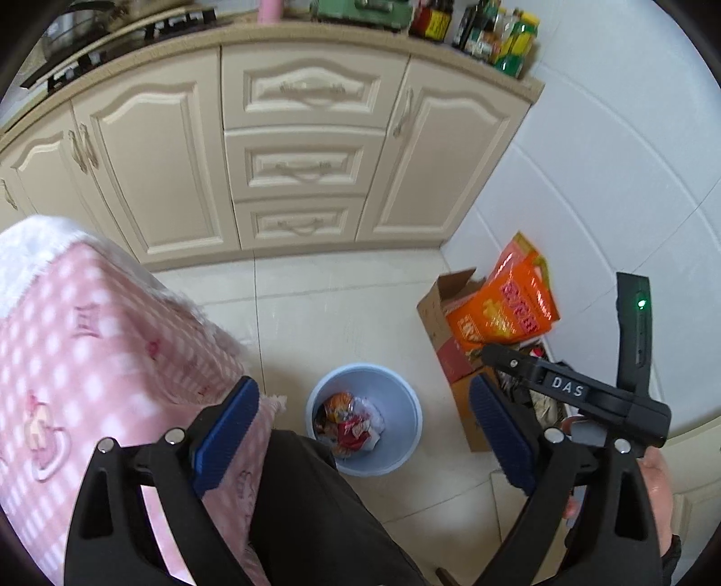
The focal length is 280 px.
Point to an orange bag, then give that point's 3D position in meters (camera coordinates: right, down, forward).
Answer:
[504,306], at (0.416, 0.015, 0.740)

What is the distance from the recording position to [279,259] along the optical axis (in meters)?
0.989

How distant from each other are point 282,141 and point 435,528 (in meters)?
1.179

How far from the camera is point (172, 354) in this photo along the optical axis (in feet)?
0.574

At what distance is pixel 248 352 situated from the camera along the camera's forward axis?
2.631ft

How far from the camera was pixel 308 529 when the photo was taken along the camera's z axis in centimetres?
19.6

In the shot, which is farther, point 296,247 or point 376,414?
point 296,247

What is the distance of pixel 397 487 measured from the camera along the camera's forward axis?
0.691 m

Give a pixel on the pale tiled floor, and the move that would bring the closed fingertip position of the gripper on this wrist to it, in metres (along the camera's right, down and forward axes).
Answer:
(342, 324), offset (-0.069, 0.040, 0.792)

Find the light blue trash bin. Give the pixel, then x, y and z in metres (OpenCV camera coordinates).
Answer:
(405,455), at (0.089, 0.322, 0.515)

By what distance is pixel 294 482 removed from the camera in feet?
0.768

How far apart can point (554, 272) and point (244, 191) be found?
2.930ft

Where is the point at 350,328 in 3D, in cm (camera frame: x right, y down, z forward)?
(-4.2, 8.9, 92.3)

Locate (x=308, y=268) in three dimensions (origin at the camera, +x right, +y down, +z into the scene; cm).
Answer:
(-20.0, -12.0, 100.0)

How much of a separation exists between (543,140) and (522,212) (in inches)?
9.59

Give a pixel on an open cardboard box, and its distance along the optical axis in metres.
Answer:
[435, 311], 0.859 metres

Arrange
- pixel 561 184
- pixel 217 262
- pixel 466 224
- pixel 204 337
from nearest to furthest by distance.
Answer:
1. pixel 204 337
2. pixel 561 184
3. pixel 217 262
4. pixel 466 224

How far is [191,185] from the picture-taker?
591 millimetres

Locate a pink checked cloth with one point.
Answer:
(90, 343)

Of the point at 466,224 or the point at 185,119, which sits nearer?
the point at 185,119

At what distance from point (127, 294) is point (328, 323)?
78.6 centimetres

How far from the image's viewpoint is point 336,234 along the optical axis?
0.940 meters
